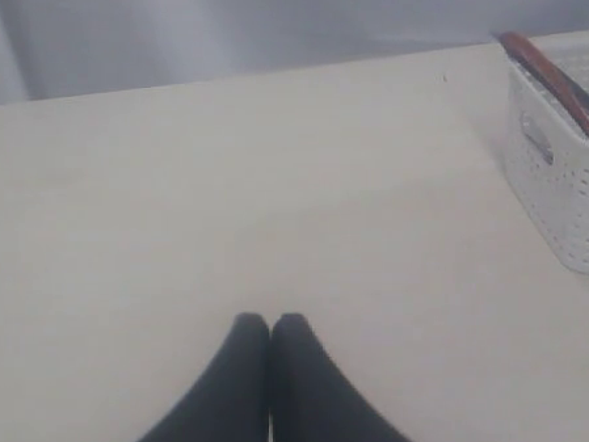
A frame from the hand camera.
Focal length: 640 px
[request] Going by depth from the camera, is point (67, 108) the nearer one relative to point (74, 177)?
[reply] No.
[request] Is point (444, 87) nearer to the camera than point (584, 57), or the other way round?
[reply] Point (584, 57).
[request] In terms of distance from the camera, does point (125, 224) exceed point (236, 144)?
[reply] No.
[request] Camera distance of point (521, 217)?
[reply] 43.5 centimetres.
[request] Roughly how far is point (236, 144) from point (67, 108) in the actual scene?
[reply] 19.4 centimetres.
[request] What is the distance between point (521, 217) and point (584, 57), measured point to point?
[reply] 12.8 centimetres.
